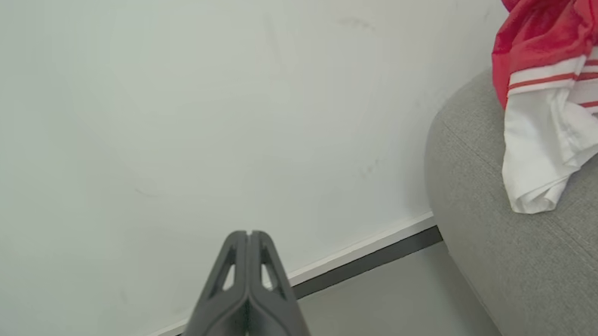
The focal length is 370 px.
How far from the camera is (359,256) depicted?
2.308 feet

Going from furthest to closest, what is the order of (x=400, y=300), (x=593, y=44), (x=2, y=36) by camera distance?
(x=400, y=300)
(x=2, y=36)
(x=593, y=44)

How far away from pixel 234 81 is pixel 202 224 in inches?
10.34

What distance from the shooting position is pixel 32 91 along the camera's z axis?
52.5cm

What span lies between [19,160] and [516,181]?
27.10 inches

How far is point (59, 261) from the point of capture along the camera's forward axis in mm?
661

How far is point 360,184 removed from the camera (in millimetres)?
648

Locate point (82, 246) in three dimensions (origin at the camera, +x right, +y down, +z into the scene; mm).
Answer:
(-420, 149, 652)

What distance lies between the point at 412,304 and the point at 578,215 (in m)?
0.430

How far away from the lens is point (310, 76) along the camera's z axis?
562mm

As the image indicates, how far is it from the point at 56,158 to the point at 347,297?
583 mm

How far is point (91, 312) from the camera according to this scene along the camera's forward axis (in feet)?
2.385

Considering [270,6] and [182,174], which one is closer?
[270,6]

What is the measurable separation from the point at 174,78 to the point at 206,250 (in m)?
0.321

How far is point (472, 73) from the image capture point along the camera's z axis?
1.919 ft

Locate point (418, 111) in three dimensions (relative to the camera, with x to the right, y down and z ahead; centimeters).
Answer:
(17.9, -8.5, 60.2)

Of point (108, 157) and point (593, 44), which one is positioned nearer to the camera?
point (593, 44)

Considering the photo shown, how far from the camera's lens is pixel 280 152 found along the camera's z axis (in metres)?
0.609

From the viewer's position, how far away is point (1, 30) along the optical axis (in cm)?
48.7

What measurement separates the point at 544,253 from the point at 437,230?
44.1 cm

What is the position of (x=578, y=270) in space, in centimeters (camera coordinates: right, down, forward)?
(17.4, 6.4, 23.9)

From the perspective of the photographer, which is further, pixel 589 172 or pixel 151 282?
pixel 151 282

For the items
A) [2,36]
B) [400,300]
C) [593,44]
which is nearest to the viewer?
[593,44]
